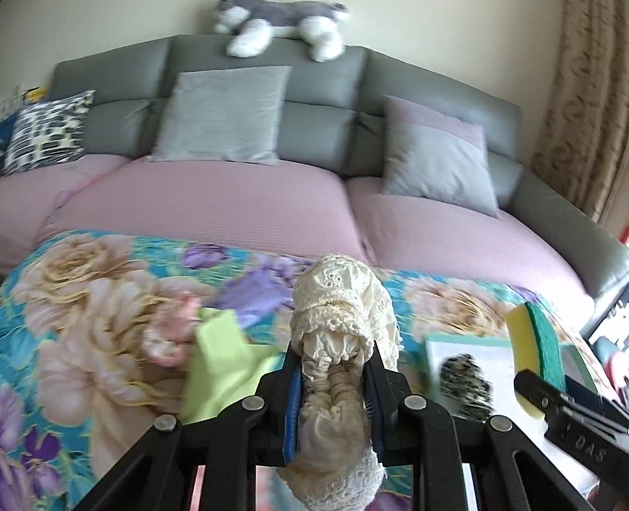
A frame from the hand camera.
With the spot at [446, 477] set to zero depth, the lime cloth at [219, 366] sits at 17.5 centimeters.
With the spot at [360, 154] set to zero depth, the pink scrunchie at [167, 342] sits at -72.4 centimeters.
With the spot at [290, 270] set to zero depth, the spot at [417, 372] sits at -12.0 centimeters.
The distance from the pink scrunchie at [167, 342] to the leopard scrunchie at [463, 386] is 28.5 centimeters.
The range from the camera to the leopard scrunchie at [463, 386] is 23.6 centimeters.
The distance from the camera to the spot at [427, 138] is 78.5 centimeters.
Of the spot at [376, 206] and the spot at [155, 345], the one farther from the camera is the spot at [376, 206].
